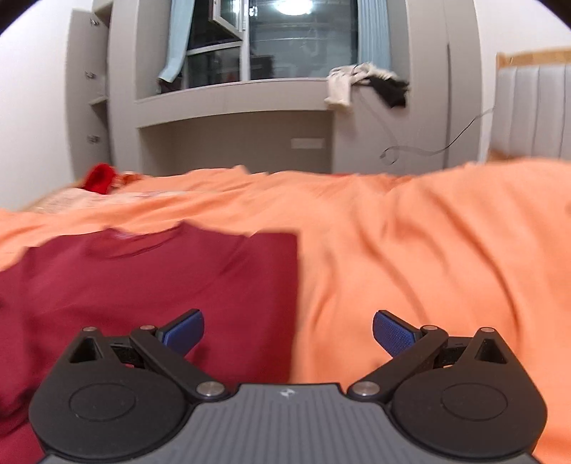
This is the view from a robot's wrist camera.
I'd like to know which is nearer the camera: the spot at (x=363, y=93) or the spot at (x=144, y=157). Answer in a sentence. Pretty sure it's the spot at (x=363, y=93).
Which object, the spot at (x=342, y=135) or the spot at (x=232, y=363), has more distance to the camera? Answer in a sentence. It's the spot at (x=342, y=135).
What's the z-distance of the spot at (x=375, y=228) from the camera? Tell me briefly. Maybe 0.30 metres.
